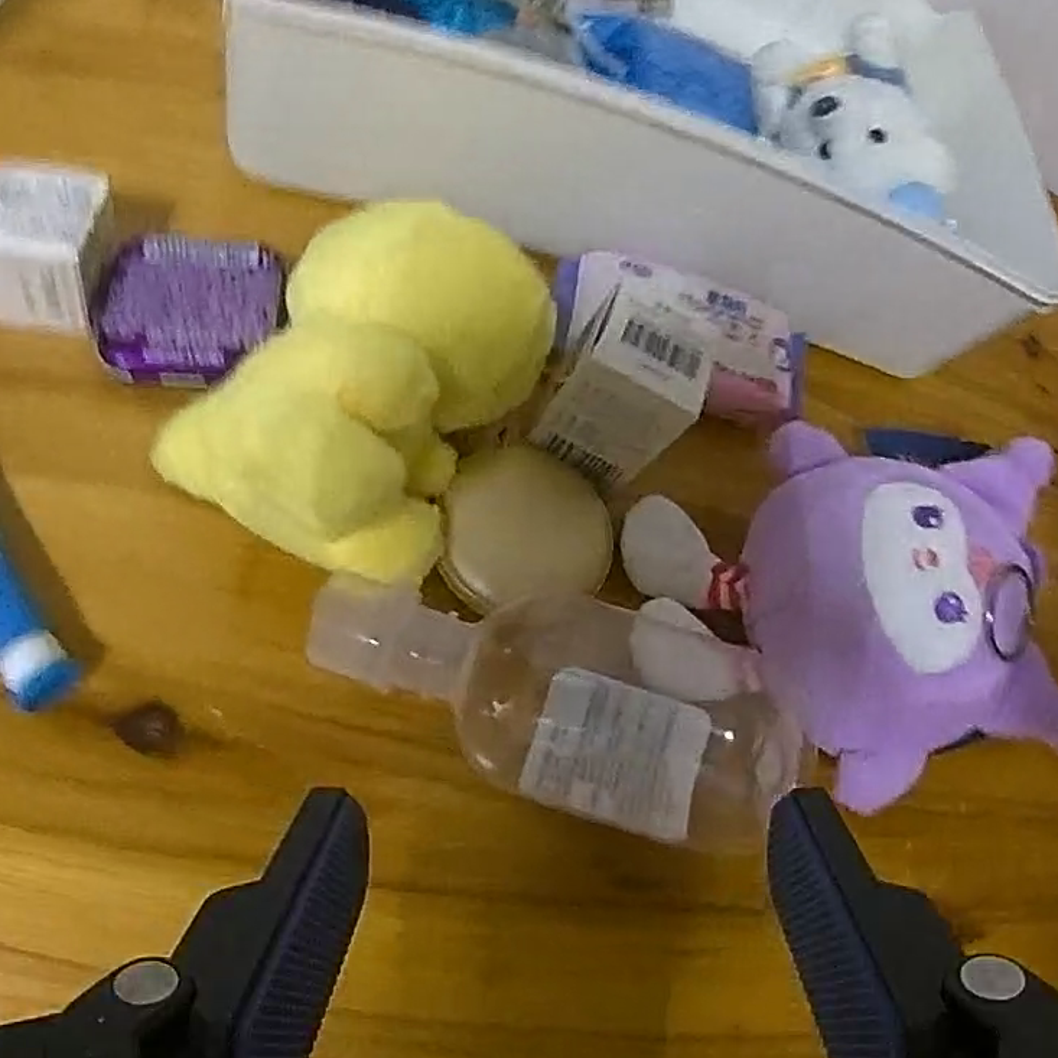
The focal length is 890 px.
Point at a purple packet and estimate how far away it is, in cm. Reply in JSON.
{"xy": [184, 309], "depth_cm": 22.2}
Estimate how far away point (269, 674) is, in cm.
22.1
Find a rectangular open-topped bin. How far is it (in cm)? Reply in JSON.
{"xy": [344, 101], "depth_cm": 21.6}
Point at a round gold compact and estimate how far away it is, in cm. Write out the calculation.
Location: (529, 531)
Endpoints: (446, 538), (605, 508)
Apparent size = √((605 - 446)² + (538 - 508)²) = 162 px
True size ≈ 4.4 cm
Distance = focal length · true size / apparent size = 890 · 4.4 / 162 = 24.2 cm
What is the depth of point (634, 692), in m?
0.225
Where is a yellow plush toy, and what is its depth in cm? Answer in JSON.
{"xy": [425, 322], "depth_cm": 20.4}
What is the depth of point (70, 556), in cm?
21.1
